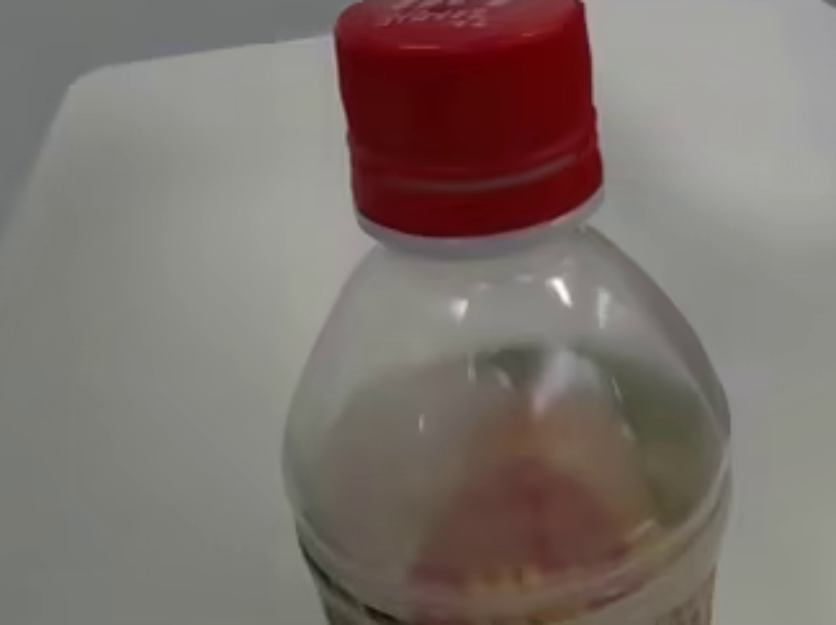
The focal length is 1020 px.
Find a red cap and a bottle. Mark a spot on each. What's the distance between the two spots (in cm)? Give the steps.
Red cap: pixel (459, 106), depth: about 11.0 cm
Bottle: pixel (510, 495), depth: about 12.6 cm
Offset across the image: about 4.4 cm
Depth offset = 12.6 - 11.0 = 1.6 cm
Distance = sqrt(offset across the image^2 + depth offset^2) = sqrt(4.4^2 + 1.6^2) = 4.7 cm
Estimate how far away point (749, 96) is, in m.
0.67
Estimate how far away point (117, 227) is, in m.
0.56
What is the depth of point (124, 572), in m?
0.34
